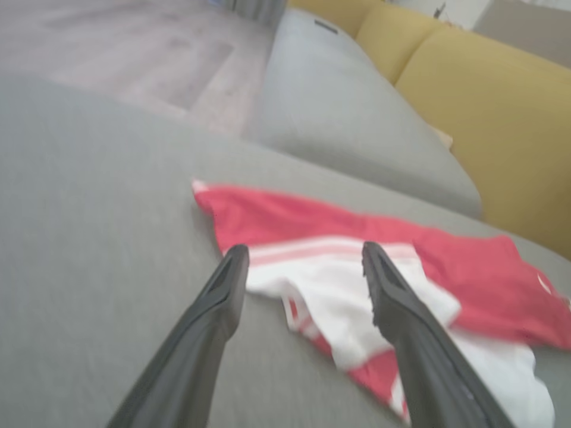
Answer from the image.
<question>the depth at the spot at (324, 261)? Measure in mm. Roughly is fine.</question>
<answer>~216 mm</answer>
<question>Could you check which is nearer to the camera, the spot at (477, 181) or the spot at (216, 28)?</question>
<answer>The spot at (477, 181)</answer>
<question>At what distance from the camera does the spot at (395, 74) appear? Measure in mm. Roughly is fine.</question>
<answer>~1524 mm</answer>
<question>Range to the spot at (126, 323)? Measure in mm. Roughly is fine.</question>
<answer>~158 mm</answer>
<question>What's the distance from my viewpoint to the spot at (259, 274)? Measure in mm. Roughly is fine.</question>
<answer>~198 mm</answer>
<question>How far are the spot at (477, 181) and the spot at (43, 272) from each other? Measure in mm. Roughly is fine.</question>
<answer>~926 mm</answer>
